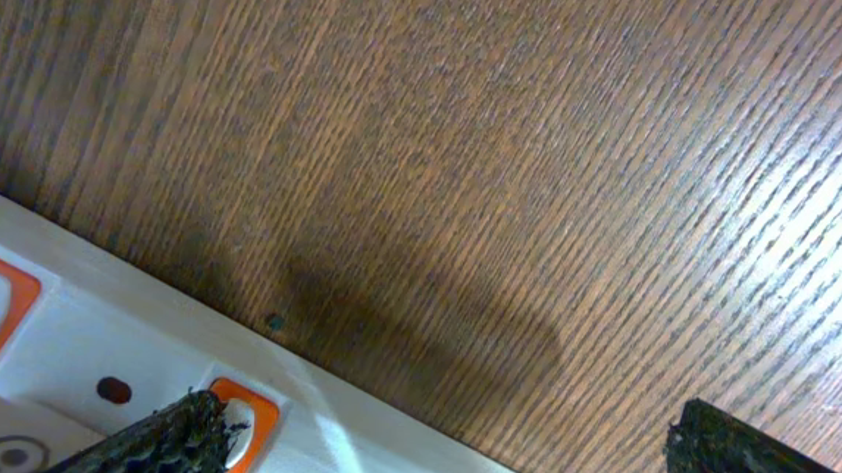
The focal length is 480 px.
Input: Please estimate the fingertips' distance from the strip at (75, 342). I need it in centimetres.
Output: roughly 7.8 centimetres
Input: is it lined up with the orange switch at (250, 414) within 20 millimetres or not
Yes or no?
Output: no
